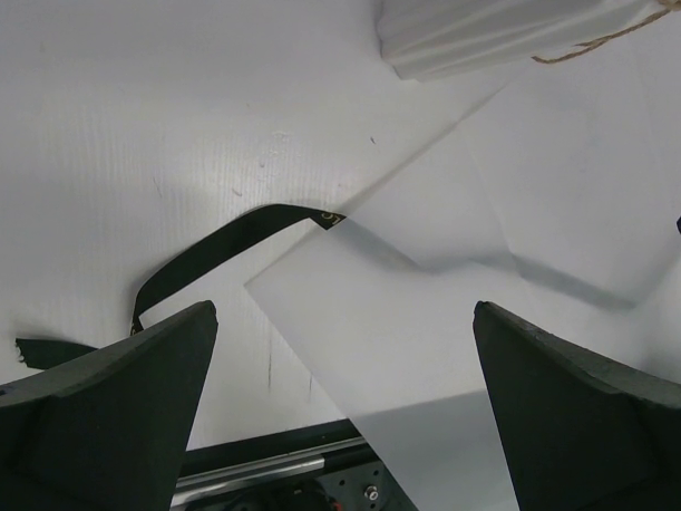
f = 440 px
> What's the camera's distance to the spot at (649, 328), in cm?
66
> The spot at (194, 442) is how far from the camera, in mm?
363
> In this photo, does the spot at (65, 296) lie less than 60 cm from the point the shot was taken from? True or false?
True.
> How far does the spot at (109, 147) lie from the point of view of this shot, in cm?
30
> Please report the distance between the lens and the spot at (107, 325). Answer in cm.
32
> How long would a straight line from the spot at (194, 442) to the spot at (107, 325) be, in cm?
12
